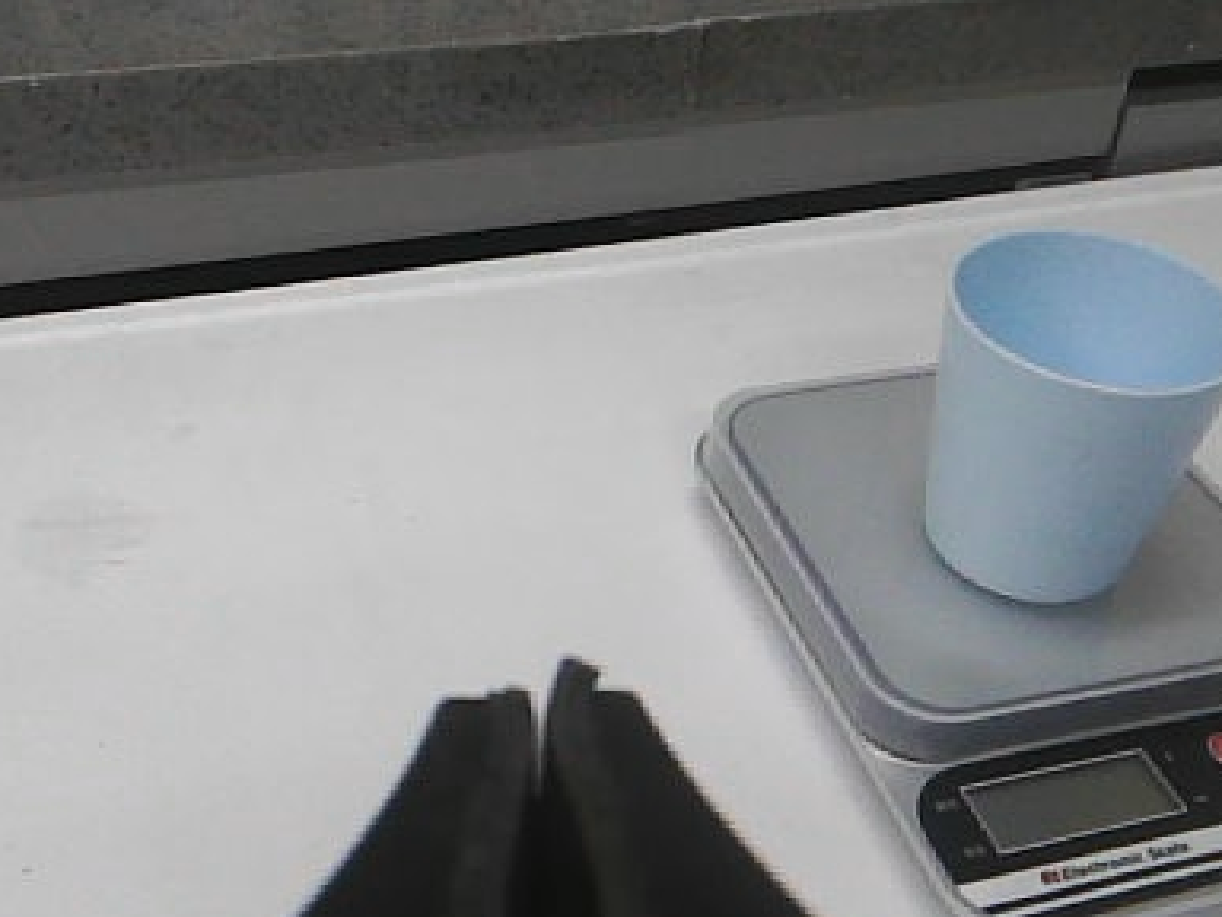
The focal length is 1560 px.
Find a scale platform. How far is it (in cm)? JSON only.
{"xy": [1137, 753], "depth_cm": 41.4}
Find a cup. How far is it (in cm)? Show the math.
Location: (1093, 355)
Opposite edges: (1051, 602), (1111, 241)
Size in the image = sqrt((1111 - 1051)^2 + (602 - 241)^2) = 366 px
Actual size: about 10.1 cm
Distance = focal length * actual size / size in the image = 1560 * 10.1 / 366 = 43.0 cm
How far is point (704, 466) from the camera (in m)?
0.503
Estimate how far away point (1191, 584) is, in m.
0.446
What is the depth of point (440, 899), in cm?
8.6
